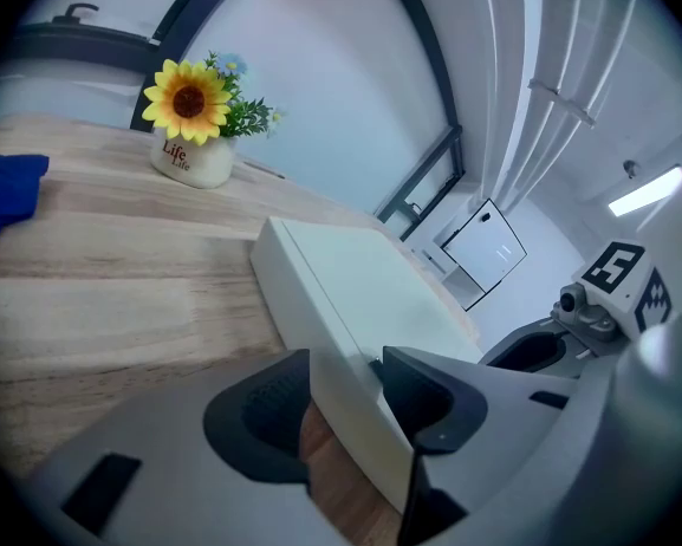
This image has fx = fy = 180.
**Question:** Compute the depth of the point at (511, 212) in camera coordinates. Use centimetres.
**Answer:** 193.9 cm, roughly.

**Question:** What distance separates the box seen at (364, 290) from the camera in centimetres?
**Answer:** Roughly 14.2 cm from the viewpoint.

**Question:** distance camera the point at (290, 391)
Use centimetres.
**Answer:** The point at (290, 391) sits about 7.8 cm away.

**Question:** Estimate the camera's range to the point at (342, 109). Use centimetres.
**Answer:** Around 65.8 cm.

